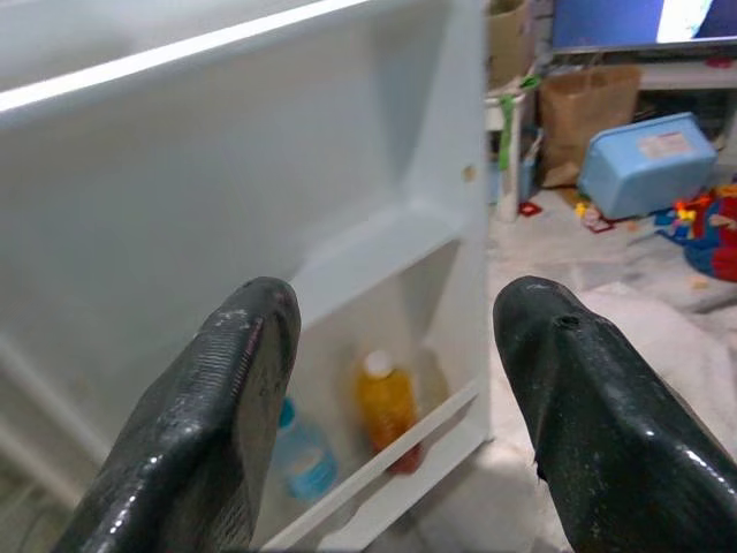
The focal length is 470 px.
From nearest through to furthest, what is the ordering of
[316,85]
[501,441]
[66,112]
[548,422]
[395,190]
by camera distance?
[548,422]
[66,112]
[316,85]
[395,190]
[501,441]

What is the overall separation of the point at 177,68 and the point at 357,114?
0.18 metres

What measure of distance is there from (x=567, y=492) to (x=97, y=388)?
31.2cm

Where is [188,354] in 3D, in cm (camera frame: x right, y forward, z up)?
(-2.6, 6.8, -1.1)

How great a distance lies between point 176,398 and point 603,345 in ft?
0.20

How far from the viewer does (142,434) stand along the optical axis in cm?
5.8

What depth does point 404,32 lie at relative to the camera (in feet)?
1.15

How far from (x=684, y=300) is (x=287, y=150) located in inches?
44.35

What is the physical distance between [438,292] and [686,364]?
29.97 inches

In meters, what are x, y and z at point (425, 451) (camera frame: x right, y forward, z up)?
(0.073, 0.613, -0.229)

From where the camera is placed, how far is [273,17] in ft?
0.87

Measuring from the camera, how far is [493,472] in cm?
86.9

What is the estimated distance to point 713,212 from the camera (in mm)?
1295

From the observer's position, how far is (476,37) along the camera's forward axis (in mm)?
340

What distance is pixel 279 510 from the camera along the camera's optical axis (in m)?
0.50

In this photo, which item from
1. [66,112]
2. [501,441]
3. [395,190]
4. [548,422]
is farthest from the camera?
[501,441]

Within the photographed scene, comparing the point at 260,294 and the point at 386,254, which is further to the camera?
the point at 386,254

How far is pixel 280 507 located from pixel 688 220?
1351mm

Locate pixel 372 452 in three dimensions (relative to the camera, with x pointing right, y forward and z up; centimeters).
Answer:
(0.3, 57.7, -21.7)

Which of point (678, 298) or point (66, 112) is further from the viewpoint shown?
point (678, 298)

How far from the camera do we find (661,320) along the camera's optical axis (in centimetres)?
107.7

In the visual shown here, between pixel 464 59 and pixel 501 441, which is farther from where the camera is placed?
pixel 501 441

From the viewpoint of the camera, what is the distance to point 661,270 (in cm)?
120.8
